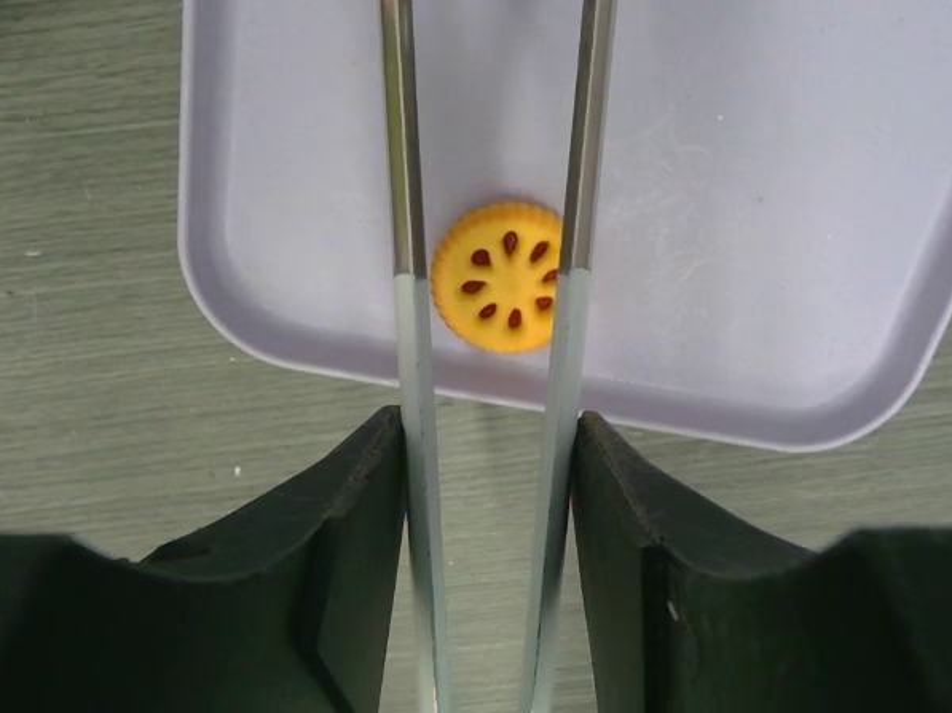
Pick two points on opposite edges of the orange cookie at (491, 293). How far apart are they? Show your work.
Actual span ≈ 4.3 cm
Edges: (486, 349), (501, 203)
Span in pixels = √((501 − 486)² + (349 − 203)²) = 147 px
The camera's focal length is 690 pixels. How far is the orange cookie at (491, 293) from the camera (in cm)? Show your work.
Distance = focal length × actual span / span in pixels = 690 × 4.3 / 147 = 20.2 cm
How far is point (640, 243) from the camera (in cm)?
20.3
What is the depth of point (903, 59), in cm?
18.4
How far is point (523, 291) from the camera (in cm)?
19.9
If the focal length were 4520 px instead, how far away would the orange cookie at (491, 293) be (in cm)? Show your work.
Distance = focal length × actual span / span in pixels = 4520 × 4.3 / 147 = 132.2 cm
